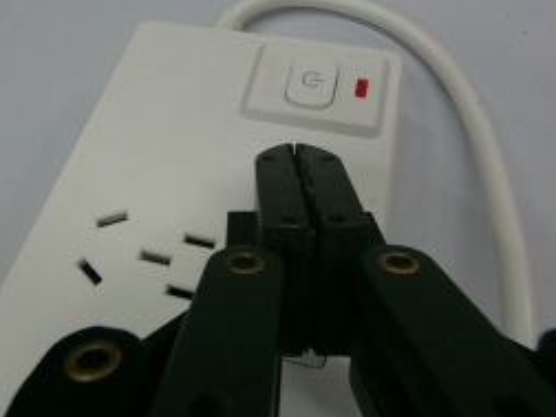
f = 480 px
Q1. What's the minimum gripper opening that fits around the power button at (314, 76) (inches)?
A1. 0.5 in

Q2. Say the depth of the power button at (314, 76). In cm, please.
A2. 13.5 cm

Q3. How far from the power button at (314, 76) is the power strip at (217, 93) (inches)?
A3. 1.1 in

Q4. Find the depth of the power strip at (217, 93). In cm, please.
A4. 13.7 cm

